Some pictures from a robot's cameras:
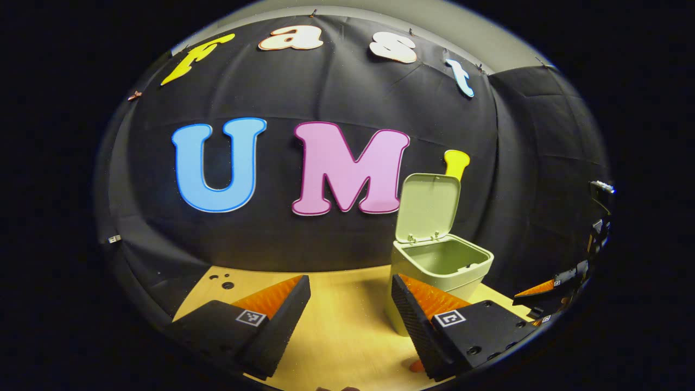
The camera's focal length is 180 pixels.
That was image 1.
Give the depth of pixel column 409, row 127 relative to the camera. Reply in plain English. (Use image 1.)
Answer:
The camera is separated from pixel column 409, row 127 by 52.6 centimetres.
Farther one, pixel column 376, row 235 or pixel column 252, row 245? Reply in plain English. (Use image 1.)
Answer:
Between pixel column 376, row 235 and pixel column 252, row 245, the object deeper in the scene is pixel column 376, row 235.
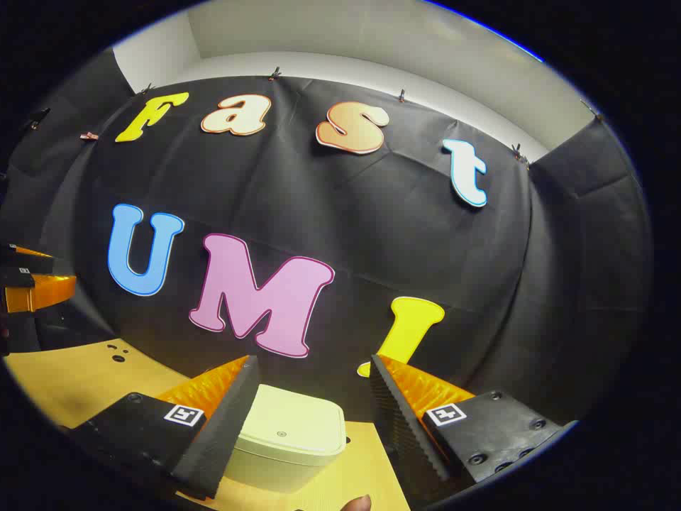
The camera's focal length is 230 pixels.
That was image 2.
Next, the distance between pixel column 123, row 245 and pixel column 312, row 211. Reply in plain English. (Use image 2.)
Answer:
The distance from pixel column 123, row 245 to pixel column 312, row 211 is 61.3 centimetres.
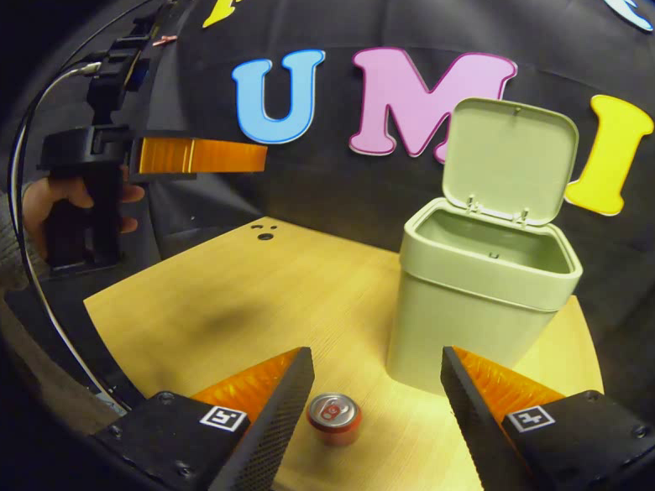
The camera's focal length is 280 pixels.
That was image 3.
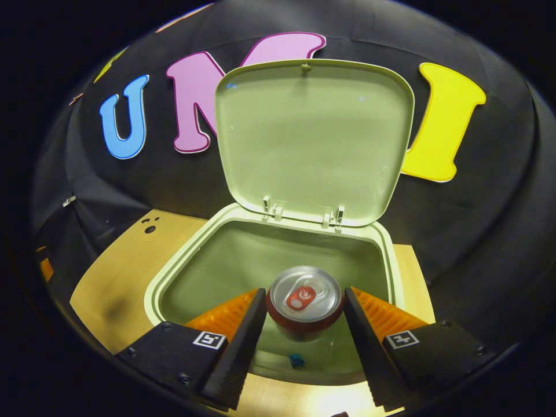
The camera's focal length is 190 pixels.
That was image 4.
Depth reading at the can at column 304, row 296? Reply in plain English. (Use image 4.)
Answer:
The can at column 304, row 296 lies at roughly 10.3 centimetres from the camera.
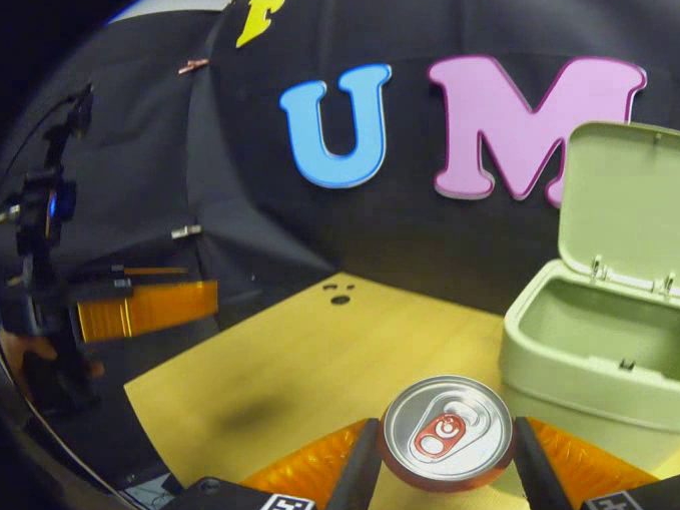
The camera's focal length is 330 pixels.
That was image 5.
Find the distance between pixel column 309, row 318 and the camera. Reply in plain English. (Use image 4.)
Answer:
The distance from the camera to pixel column 309, row 318 comes out to 9.1 centimetres.
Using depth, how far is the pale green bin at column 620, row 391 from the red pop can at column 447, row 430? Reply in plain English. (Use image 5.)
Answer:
A straight line from the pale green bin at column 620, row 391 to the red pop can at column 447, row 430 would be 13.8 centimetres long.
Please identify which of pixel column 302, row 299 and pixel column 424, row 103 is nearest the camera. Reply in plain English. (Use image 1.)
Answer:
Between pixel column 424, row 103 and pixel column 302, row 299, the nearer to the camera turns out to be pixel column 302, row 299.
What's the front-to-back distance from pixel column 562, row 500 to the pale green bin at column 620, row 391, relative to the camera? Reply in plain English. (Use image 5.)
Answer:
From the camera, the pale green bin at column 620, row 391 is more distant than pixel column 562, row 500 by 7.7 centimetres.
